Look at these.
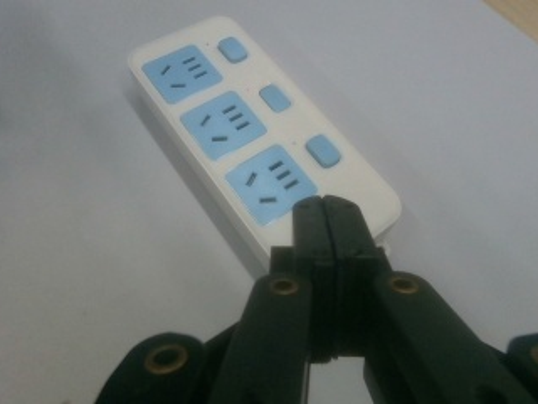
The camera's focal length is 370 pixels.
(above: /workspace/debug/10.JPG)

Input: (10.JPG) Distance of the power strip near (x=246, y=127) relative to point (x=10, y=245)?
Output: about 133 mm
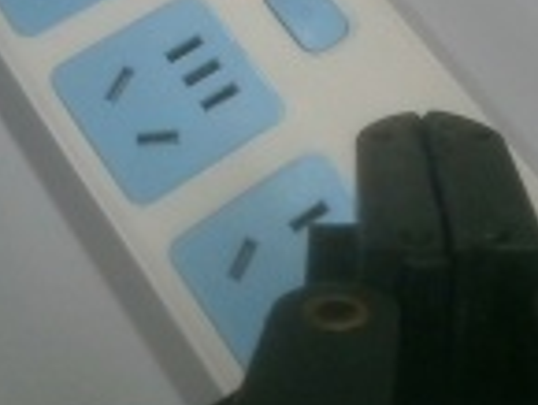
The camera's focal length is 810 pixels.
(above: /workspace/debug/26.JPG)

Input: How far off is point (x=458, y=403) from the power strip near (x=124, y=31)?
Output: about 107 mm
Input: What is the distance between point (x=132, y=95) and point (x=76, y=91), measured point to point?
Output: about 11 mm
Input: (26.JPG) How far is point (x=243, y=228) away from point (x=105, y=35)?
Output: about 48 mm
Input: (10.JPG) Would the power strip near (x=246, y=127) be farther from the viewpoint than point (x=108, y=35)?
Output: no
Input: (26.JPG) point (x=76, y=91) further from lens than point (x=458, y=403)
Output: yes
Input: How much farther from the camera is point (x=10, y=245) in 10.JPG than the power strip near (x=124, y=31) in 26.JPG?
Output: 30 mm
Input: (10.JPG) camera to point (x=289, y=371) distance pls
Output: about 52 mm
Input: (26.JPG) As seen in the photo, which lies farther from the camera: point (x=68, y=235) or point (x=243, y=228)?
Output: point (x=68, y=235)
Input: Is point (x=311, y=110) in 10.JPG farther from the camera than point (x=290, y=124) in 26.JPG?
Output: yes
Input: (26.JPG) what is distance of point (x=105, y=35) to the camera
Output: about 160 mm
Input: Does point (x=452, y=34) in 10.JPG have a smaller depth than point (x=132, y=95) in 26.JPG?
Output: no
